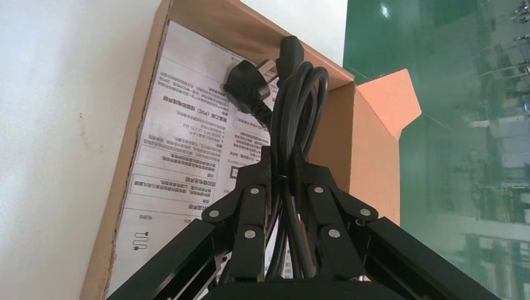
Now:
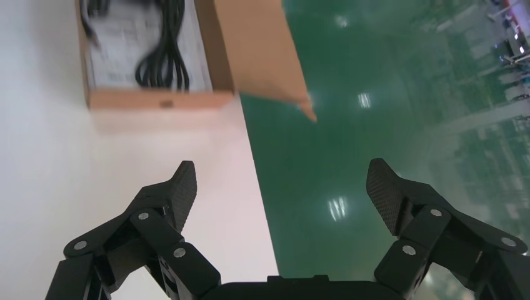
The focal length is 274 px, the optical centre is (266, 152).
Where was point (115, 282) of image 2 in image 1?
on the gripper
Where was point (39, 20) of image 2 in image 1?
[20, 195]
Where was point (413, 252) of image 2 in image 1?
on the gripper
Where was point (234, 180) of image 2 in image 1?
out of view
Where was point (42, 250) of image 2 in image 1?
out of view
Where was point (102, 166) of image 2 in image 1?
out of view
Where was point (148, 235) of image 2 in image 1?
on the gripper
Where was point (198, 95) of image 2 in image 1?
out of view
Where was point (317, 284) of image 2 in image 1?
on the gripper
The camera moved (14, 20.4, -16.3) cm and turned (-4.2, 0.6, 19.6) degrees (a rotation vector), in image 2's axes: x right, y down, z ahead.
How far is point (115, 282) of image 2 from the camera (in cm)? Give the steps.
Same point in image 1: it moves with the camera, so can't triangulate
Depth ≈ 9.5 cm
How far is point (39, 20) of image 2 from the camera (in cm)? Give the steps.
Same point in image 1: (20, 195)
Lens distortion: small
With the camera's turn undone = (20, 195) rotated by (4.2, -0.6, -19.6) degrees = (45, 255)
Shift in y = 255 - 20 = 235 px
Pixels from centre = 255 - 152 = 103 px
Depth = (focal length * move down - pixels from centre * move ahead) / shift = (274 * 20.4 - 103 * (-16.3)) / 235 = (5589.6 - (-1678.9)) / 235 = 7268.5 / 235 = 30.9 cm
